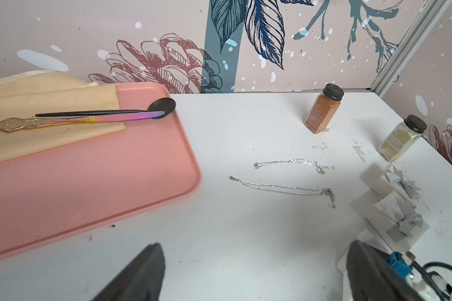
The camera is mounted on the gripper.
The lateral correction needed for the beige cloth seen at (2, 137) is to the left.
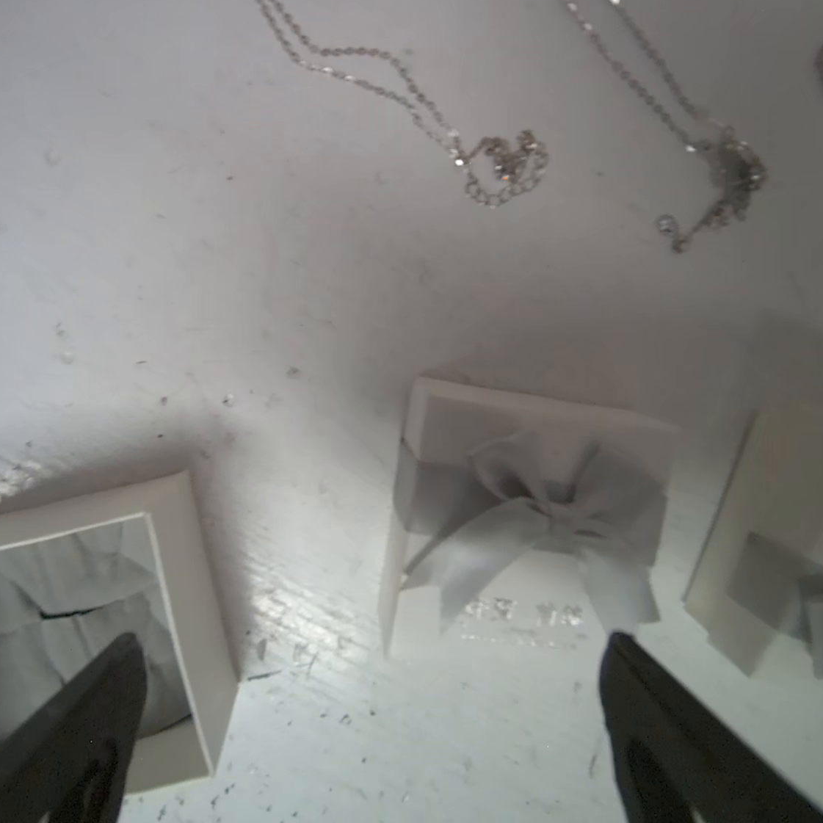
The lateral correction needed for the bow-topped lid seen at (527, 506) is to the right.
